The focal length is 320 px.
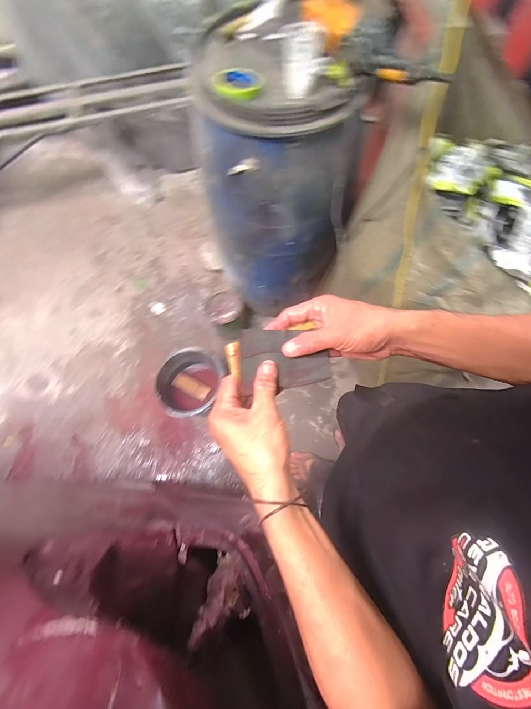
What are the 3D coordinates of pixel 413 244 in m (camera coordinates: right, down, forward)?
(0.379, -0.283, 0.820)

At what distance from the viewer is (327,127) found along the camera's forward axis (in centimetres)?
68.0

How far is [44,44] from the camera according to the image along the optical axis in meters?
1.19

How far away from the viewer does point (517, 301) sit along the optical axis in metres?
0.79

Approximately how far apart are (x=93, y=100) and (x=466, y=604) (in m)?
1.88

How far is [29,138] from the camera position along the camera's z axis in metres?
1.35

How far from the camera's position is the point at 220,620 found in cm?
45.3

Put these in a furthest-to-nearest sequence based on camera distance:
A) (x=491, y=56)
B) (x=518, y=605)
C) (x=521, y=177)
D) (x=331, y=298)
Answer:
(x=521, y=177) > (x=491, y=56) > (x=331, y=298) > (x=518, y=605)

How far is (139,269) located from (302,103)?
1.20m

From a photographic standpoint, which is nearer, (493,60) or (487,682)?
(487,682)

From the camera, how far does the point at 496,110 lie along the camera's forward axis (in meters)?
0.74

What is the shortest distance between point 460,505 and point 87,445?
1.44 m

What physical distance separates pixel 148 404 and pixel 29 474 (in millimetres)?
499

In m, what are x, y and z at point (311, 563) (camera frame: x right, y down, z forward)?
(0.042, 0.193, 0.296)

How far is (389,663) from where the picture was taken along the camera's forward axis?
272 mm

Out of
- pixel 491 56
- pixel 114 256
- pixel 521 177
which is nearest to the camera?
pixel 491 56

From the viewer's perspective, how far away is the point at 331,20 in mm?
605

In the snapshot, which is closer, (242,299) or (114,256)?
(242,299)

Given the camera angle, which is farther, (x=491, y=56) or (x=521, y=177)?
(x=521, y=177)

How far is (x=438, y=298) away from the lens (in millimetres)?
849

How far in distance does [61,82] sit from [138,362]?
1.17 metres

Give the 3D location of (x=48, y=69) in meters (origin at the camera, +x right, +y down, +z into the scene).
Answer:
(-0.851, -1.117, 1.253)

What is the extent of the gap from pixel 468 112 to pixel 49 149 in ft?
6.45
